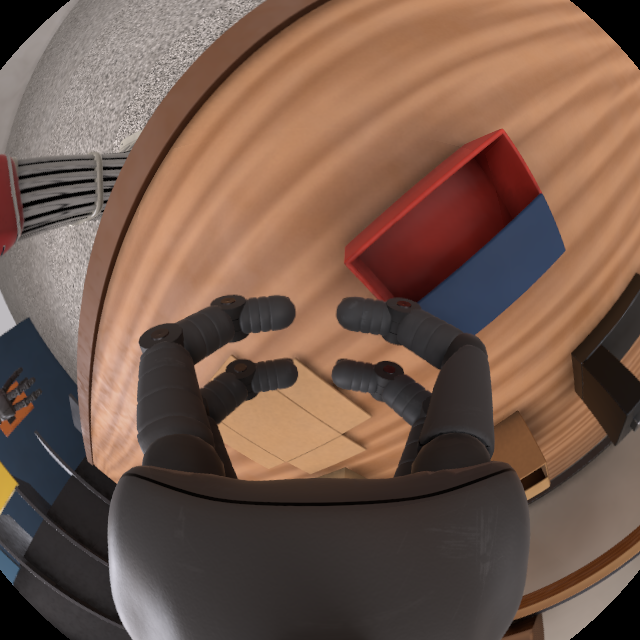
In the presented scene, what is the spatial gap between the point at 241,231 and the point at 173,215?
71 millimetres

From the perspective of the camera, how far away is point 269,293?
0.200m

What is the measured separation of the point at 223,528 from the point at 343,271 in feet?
0.586

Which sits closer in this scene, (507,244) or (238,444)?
(507,244)

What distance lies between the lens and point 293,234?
17.7cm

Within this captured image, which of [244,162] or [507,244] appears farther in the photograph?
[244,162]

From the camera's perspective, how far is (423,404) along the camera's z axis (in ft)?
0.319

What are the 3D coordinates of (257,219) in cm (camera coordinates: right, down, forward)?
(-4.8, -7.8, 17.4)

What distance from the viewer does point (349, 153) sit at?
0.145m

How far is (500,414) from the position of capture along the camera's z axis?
0.239 m

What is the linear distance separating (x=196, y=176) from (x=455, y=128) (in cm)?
20.8

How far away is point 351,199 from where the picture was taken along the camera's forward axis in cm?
16.1

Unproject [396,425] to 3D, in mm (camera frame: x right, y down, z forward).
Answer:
(89, 122, 256)

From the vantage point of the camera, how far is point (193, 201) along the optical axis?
0.558 feet

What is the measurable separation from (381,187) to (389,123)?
0.052m

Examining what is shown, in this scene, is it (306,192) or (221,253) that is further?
(221,253)

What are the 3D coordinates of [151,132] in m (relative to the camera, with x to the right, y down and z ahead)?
(-0.147, -0.164, 0.132)

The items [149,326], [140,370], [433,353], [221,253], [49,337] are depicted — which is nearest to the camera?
[140,370]

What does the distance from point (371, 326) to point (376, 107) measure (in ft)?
0.521

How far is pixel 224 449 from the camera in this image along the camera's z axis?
8.1 cm

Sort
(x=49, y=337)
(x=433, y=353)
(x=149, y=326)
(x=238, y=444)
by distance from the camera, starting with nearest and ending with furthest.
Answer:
(x=433, y=353) < (x=149, y=326) < (x=238, y=444) < (x=49, y=337)

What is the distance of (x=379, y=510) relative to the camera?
0.084 ft

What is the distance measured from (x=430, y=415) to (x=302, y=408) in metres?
0.212
